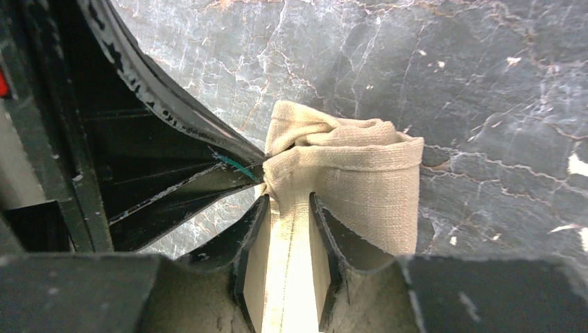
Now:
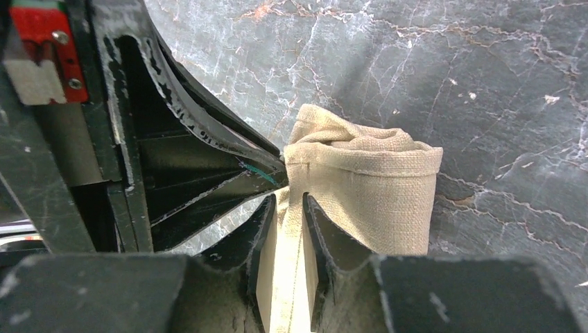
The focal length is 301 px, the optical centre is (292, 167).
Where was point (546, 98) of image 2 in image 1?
[508, 60]
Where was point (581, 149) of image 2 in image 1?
[543, 104]
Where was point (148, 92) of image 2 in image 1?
moved
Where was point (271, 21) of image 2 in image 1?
[238, 10]
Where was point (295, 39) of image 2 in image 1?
[264, 25]
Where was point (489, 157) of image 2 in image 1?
[461, 121]
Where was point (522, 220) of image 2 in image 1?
[496, 178]
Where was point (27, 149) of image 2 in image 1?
out of view
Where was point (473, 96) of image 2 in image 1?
[442, 64]
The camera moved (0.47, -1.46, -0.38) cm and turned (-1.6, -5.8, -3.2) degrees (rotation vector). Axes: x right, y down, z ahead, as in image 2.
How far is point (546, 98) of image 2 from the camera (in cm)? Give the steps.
Match in image 1: (508, 60)
Lens distortion: small
Corrected for the turn = (508, 60) rotated by (1.6, 5.8, 3.2) degrees = (567, 55)
Shift in y = 55 - 98 = -43 px
Pixels from centre = 55 - 167 = -112 px
Depth = (focal length * move down - pixels from centre * move ahead) / shift = (301 * (-1.46) - (-112) * (-0.38)) / (-43) = (-439.46 - 42.56) / (-43) = -482.02 / (-43) = 11.2 cm
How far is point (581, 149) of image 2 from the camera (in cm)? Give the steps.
Match in image 1: (543, 104)
Lens distortion: small
Corrected for the turn = (543, 104) rotated by (1.6, 5.8, 3.2) degrees = (605, 105)
Shift in y = 105 - 149 = -44 px
Pixels from centre = 105 - 167 = -62 px
Depth = (focal length * move down - pixels from centre * move ahead) / shift = (301 * (-1.46) - (-62) * (-0.38)) / (-44) = (-439.46 - 23.56) / (-44) = -463.02 / (-44) = 10.5 cm
